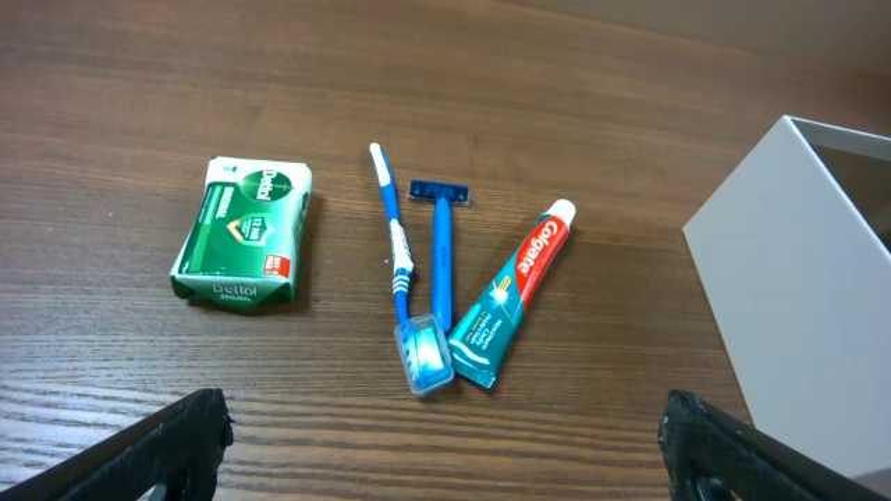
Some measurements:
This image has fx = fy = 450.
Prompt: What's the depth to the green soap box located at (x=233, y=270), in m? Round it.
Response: 0.22 meters, roughly.

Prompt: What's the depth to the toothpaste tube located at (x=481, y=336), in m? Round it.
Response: 0.24 meters, roughly.

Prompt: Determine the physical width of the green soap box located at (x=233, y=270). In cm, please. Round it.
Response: 5 centimeters, roughly.

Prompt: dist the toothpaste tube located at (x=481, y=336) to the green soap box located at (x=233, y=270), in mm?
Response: I get 127 millimeters.

